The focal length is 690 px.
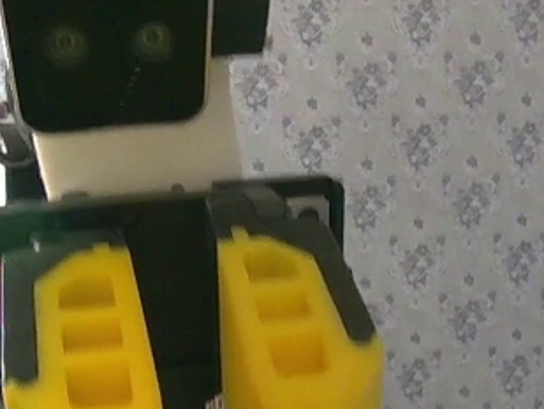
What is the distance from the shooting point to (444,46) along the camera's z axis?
75.0 centimetres

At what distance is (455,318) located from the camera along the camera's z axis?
0.78 metres

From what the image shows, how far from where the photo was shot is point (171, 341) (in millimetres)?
171

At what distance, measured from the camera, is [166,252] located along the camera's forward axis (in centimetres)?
16.4

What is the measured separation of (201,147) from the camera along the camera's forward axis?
181 millimetres

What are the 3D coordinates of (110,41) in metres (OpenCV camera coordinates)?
(-0.035, -0.035, 0.148)

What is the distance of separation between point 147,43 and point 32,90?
29 millimetres

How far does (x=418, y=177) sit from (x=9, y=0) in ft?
2.15

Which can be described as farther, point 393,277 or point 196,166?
point 393,277

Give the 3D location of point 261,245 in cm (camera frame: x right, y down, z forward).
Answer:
(-0.3, 0.9, 14.9)

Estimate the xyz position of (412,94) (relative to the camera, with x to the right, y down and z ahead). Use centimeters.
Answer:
(14.8, -11.6, 75.1)

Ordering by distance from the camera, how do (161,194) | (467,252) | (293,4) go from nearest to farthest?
(161,194) → (293,4) → (467,252)

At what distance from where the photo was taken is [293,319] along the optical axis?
13.3 centimetres

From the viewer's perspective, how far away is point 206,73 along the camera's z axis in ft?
0.52

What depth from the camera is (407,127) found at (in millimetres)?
753

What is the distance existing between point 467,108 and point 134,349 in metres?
0.69

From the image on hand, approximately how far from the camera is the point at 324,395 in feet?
0.38

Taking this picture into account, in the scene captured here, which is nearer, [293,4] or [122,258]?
[122,258]

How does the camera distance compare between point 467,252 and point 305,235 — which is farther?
point 467,252

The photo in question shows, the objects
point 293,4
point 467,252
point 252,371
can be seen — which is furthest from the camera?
point 467,252

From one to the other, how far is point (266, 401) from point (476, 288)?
70.7 centimetres

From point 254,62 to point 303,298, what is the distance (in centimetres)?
61.1
